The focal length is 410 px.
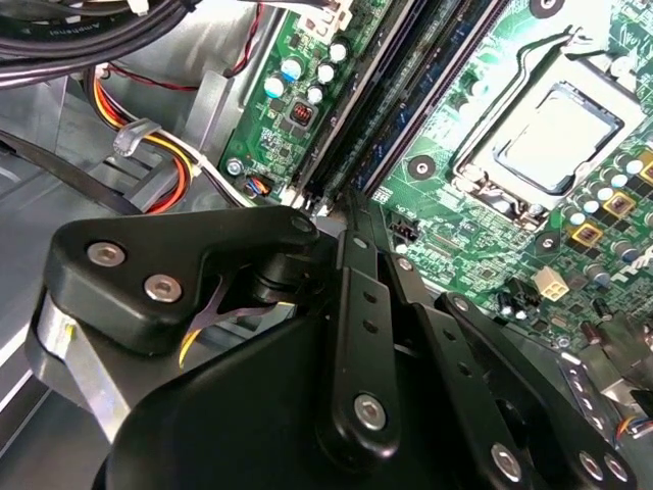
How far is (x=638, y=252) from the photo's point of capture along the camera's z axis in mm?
189

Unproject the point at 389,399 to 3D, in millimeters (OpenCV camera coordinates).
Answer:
(11, 27, 69)

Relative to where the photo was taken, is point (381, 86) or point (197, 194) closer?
point (381, 86)

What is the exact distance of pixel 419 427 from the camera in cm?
7.6

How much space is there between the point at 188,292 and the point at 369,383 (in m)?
0.038

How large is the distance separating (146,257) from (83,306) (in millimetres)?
14

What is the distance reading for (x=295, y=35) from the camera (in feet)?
0.497

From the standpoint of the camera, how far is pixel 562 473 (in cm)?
7.7

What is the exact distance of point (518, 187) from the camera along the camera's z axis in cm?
17.7

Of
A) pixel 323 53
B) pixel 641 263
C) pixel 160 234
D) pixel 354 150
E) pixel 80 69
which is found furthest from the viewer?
pixel 641 263

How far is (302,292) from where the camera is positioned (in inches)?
4.56

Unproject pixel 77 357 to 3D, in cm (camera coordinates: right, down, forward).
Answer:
(-4.6, 2.2, 7.5)

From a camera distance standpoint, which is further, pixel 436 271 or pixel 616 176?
pixel 436 271

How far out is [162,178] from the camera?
0.160 m

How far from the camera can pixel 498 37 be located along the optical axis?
0.151 meters

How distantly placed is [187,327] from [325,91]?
114mm

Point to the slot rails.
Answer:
[390, 94]

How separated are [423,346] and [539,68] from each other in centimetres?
12.3
